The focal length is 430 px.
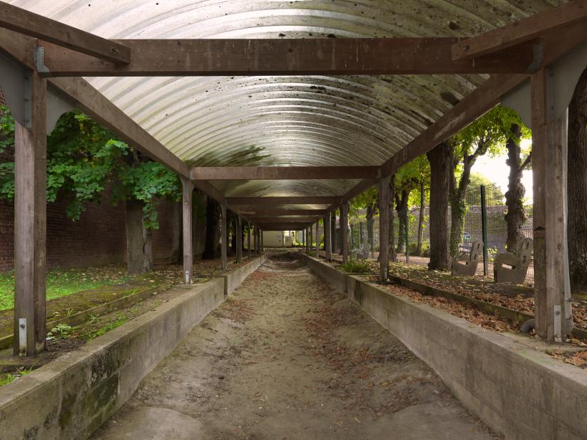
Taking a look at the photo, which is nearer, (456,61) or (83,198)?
(456,61)

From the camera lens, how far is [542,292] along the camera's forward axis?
4151 mm

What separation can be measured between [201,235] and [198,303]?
19.3 metres

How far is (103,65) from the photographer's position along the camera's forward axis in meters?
4.07

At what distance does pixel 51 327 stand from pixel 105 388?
4.42 ft

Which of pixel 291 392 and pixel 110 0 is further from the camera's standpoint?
pixel 291 392

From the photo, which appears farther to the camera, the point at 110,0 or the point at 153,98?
the point at 153,98

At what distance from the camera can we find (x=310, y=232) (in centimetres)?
3573

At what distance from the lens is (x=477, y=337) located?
13.5ft

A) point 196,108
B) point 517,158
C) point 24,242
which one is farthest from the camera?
point 517,158

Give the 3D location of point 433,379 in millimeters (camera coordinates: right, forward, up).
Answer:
(1646, 5054, -1869)

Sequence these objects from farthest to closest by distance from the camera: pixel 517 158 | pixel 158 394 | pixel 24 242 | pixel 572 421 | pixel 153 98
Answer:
pixel 517 158
pixel 153 98
pixel 158 394
pixel 24 242
pixel 572 421

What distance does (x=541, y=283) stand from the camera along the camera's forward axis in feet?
13.7

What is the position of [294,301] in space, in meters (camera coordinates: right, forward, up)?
(0.04, 13.27, -2.51)

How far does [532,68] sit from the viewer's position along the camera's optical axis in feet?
13.8

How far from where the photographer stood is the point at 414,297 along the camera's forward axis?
729 centimetres

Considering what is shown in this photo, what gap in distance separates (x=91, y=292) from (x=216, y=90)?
4.64 m

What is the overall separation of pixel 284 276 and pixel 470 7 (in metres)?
17.6

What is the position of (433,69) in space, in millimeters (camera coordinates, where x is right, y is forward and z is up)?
(1390, 4268, 1493)

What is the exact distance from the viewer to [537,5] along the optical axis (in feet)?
14.0

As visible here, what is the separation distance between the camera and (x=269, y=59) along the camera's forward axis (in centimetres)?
417

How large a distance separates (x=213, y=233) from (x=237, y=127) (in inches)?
505

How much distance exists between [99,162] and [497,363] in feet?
33.5
